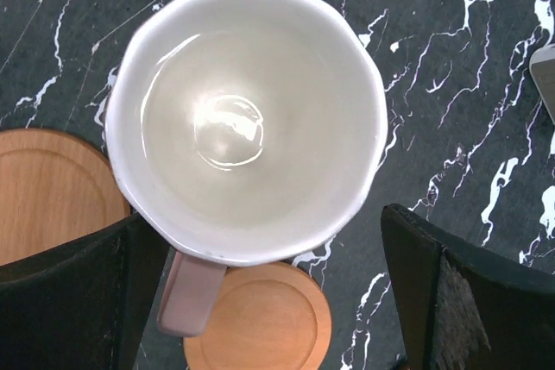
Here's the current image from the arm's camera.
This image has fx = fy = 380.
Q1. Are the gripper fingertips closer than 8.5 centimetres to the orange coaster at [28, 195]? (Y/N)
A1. N

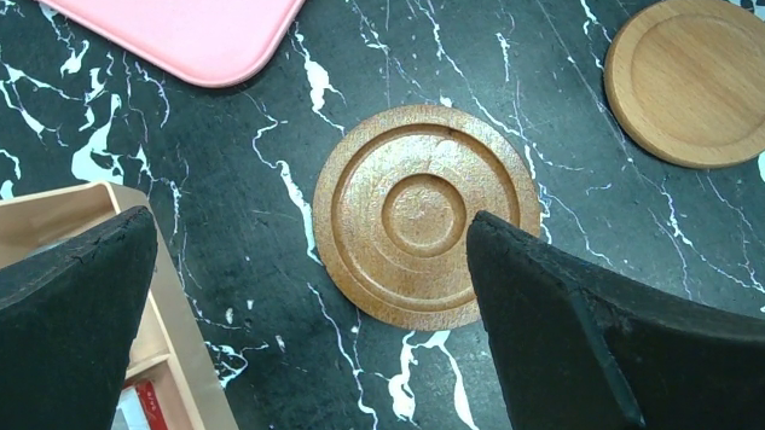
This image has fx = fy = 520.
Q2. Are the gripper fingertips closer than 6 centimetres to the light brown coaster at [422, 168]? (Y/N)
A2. N

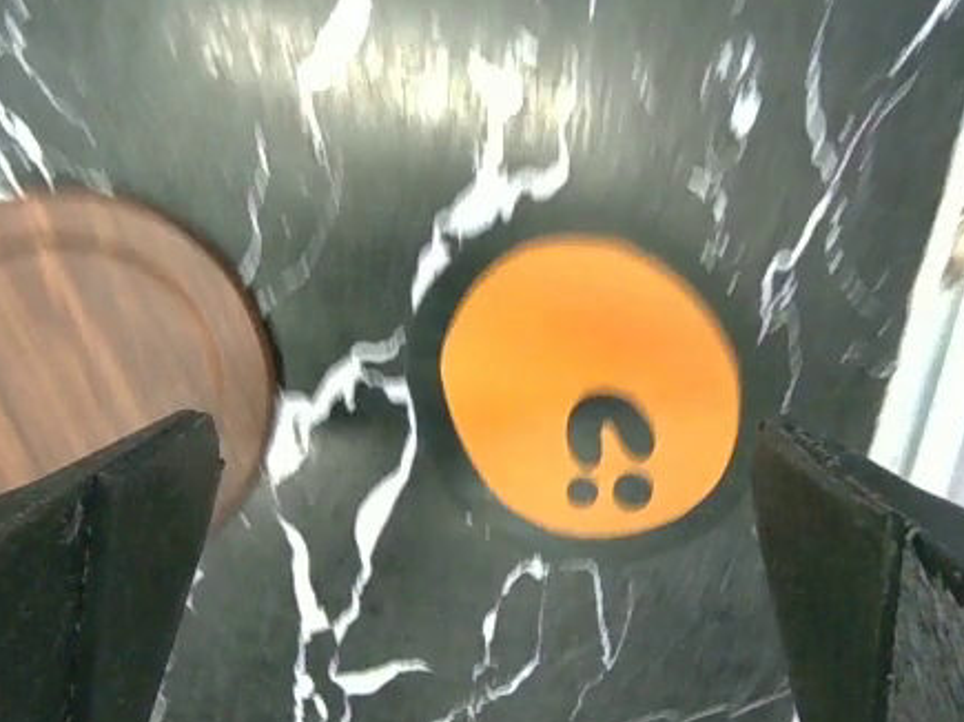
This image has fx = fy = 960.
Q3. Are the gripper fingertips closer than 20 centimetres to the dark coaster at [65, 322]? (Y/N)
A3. Y

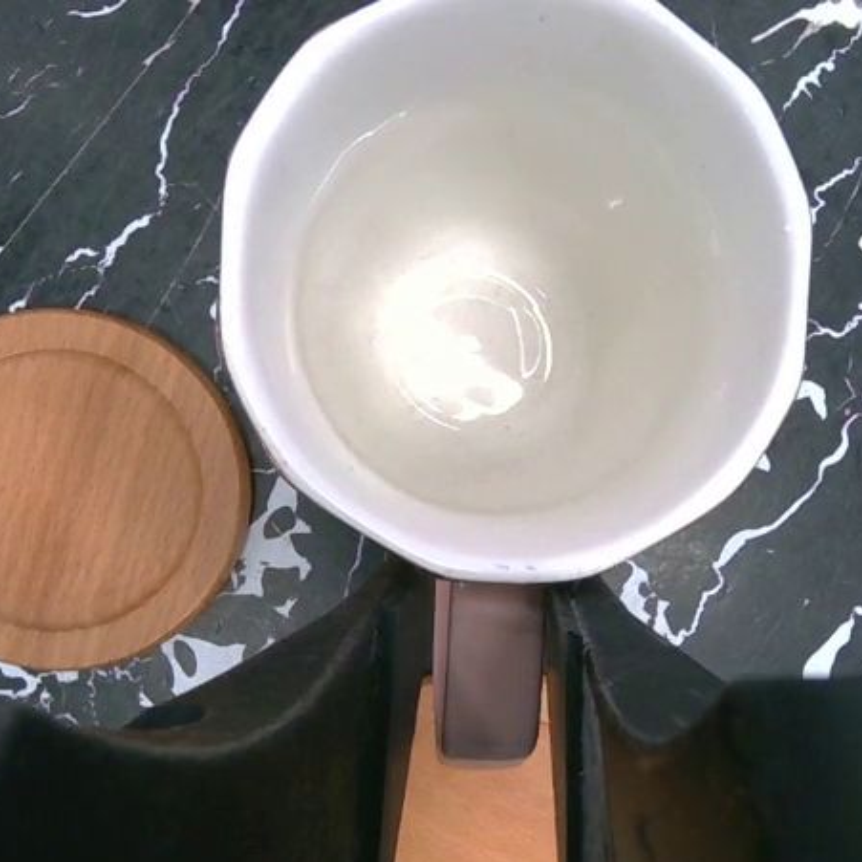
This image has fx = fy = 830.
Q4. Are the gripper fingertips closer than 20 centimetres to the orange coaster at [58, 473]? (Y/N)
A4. Y

